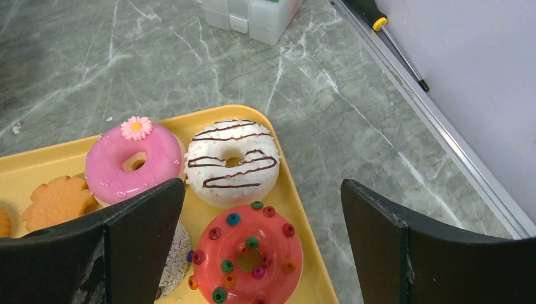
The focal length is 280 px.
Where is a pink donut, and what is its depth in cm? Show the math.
Position in the image: (110, 161)
Edge pixels: (86, 176), (176, 137)
Span in the image = sqrt((176 - 86)**2 + (176 - 137)**2) = 98 px
Actual span ~ 6.4 cm
Distance = focal length * actual span / span in the image = 280 * 6.4 / 98 = 18.3 cm
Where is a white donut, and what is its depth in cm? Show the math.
Position in the image: (208, 171)
Edge pixels: (184, 172), (277, 152)
Span in the image = sqrt((277 - 184)**2 + (172 - 152)**2) = 95 px
Actual span ~ 6.7 cm
Distance = focal length * actual span / span in the image = 280 * 6.7 / 95 = 19.7 cm
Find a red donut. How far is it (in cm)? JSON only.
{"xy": [278, 244], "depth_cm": 16.3}
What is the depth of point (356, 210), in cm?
11.6
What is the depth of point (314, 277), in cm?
18.5
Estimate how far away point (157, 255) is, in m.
0.11
